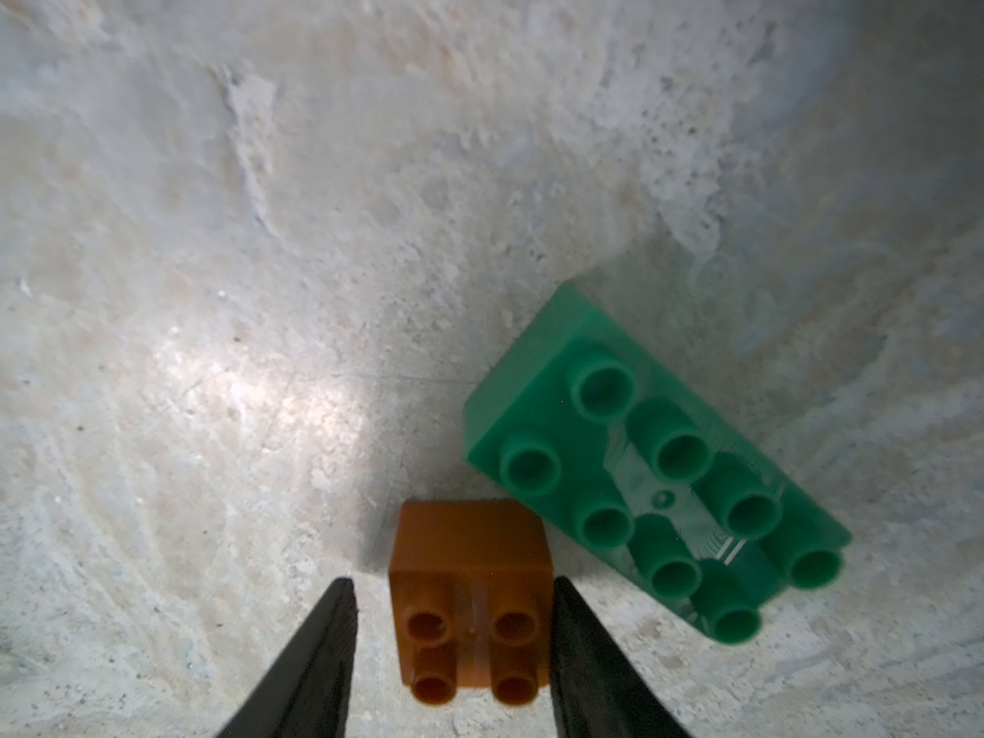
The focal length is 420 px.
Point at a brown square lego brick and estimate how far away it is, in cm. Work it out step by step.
Location: (468, 564)
Edge pixels: (392, 602), (551, 602)
Span in the image = 551 - 392 = 159 px
Physical span: about 3.0 cm
Depth = focal length * physical span / span in the image = 420 * 3.0 / 159 = 7.9 cm
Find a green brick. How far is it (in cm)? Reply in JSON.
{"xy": [604, 444], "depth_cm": 6.7}
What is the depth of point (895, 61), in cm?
6.7
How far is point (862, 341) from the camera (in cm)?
8.2
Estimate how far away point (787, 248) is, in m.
0.077
